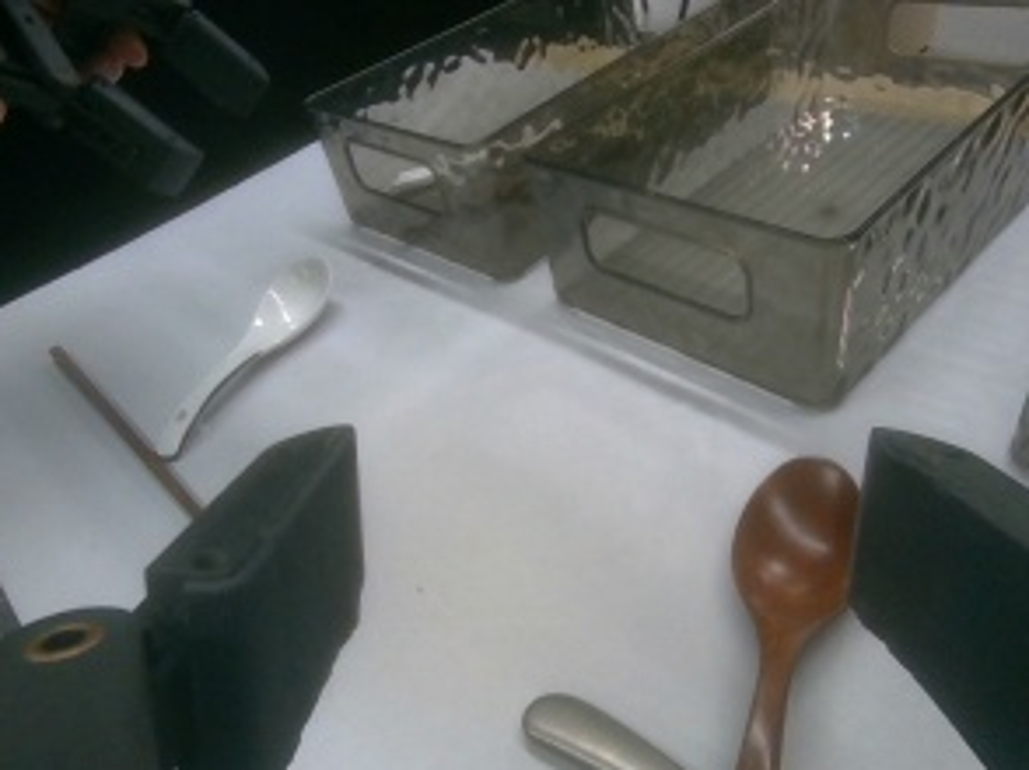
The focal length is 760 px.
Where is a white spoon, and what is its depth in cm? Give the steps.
Location: (295, 302)
Edge pixels: (158, 437), (327, 269)
Apparent span = sqrt((327 - 158)^2 + (437 - 269)^2) = 238 px
Actual span: about 12.2 cm
Depth = focal length * actual span / apparent span = 760 * 12.2 / 238 = 39.0 cm
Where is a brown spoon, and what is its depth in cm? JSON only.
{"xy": [792, 533], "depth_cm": 23.5}
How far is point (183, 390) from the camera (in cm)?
38.9
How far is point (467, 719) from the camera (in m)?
0.232
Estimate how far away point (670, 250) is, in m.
0.318
